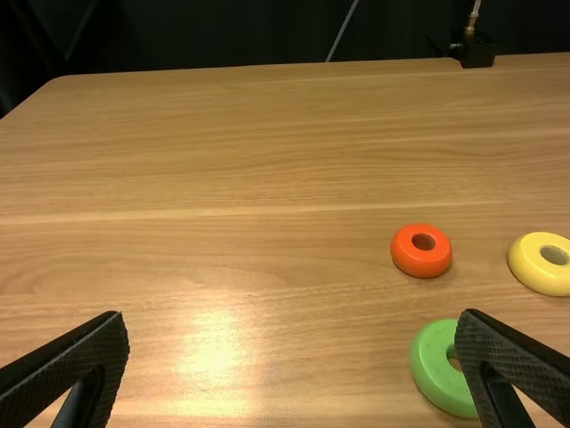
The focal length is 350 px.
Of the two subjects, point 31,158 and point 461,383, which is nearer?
point 461,383

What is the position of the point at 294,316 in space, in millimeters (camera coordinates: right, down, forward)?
(4, 70, 235)

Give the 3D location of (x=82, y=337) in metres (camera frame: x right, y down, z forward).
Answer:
(-0.042, 0.026, 0.071)

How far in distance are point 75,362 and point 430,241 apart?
0.789 feet

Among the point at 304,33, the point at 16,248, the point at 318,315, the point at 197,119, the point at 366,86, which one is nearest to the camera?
the point at 318,315

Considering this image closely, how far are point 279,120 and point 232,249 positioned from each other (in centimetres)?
21.2

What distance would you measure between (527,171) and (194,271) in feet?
1.069

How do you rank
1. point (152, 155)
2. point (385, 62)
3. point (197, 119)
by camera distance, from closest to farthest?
point (152, 155)
point (197, 119)
point (385, 62)

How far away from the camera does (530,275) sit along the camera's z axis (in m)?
0.235

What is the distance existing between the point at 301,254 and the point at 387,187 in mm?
115

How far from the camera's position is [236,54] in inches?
24.61

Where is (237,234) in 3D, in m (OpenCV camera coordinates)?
(-0.043, 0.018, 0.293)

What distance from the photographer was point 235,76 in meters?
0.545

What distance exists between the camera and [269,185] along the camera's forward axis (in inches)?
13.39

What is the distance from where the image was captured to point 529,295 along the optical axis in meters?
0.237

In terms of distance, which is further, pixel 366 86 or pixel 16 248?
pixel 366 86

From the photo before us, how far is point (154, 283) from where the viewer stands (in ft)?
0.849

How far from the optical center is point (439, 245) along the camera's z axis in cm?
24.9

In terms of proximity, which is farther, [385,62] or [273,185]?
[385,62]

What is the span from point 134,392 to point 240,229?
0.462 feet

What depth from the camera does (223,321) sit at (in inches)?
9.20

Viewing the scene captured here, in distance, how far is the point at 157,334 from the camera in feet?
0.750

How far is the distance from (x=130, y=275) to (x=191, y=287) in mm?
52
